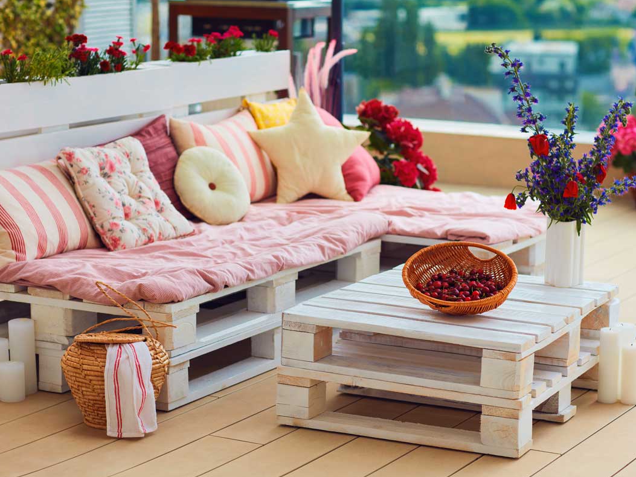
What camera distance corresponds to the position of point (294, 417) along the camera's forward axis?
426 centimetres

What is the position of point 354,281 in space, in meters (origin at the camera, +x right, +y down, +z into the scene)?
(0.13, 0.15, 5.67)

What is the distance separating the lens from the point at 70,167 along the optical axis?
5222 millimetres

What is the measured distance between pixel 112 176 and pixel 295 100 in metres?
2.09

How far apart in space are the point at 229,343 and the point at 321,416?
50 centimetres

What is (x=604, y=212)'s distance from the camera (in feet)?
28.9

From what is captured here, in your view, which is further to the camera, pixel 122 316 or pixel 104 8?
pixel 104 8

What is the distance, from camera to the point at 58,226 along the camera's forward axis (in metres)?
5.05

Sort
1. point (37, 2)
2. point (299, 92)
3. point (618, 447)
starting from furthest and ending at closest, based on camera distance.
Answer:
point (37, 2), point (299, 92), point (618, 447)

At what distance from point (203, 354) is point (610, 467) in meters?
1.46

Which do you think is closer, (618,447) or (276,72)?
(618,447)

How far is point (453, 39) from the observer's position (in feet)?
37.4

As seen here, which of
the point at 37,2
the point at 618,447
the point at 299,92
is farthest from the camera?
the point at 37,2

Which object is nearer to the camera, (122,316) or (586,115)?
(122,316)

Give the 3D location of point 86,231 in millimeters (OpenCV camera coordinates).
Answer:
(-765, -23, 5218)

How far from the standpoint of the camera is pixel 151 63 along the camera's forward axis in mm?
6681

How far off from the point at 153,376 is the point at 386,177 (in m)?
3.27

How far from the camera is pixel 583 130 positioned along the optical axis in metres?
10.6

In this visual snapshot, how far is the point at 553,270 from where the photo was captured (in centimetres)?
460

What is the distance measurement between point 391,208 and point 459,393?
8.09 ft

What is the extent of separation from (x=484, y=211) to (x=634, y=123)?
2.57 metres

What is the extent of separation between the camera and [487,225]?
232 inches

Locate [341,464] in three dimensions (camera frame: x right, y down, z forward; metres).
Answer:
(0.06, 0.56, 3.90)
